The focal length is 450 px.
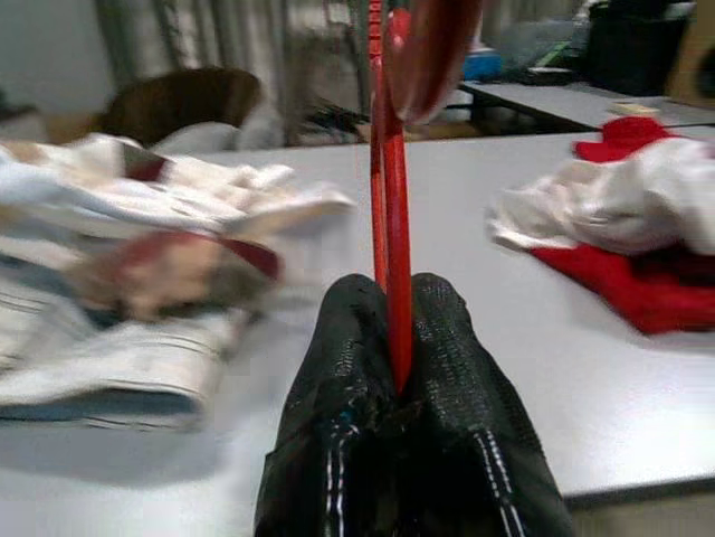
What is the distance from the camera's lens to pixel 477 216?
53.5 cm

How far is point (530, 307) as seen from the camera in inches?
14.44

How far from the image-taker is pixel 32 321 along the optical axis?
1.028 feet

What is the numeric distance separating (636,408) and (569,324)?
0.279 feet

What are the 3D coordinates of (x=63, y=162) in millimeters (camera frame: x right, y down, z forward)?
(-203, -68, 315)

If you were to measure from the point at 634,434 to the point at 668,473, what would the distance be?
0.03 metres

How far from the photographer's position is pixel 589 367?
302 mm

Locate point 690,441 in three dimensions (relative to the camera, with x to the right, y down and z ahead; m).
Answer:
(0.185, 0.100, 0.249)

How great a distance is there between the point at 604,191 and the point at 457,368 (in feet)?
1.44

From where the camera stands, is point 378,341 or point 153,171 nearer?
point 378,341

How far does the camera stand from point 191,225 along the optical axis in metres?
0.29

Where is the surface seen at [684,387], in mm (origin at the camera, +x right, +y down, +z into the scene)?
(207, 80, 283)

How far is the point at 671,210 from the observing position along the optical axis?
0.35m

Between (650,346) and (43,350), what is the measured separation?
1.366 ft

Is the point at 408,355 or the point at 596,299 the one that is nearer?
the point at 408,355

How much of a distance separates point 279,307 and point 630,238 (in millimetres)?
305

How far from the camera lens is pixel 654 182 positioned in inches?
14.22

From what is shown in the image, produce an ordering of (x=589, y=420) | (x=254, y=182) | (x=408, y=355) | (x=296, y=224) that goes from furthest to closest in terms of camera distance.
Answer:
(x=254, y=182), (x=296, y=224), (x=589, y=420), (x=408, y=355)

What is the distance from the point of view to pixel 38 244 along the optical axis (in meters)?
0.32

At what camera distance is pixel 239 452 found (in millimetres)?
247

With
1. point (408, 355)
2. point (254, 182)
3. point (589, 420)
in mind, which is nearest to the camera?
point (408, 355)

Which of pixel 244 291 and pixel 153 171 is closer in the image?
pixel 244 291

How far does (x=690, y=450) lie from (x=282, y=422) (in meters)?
0.28
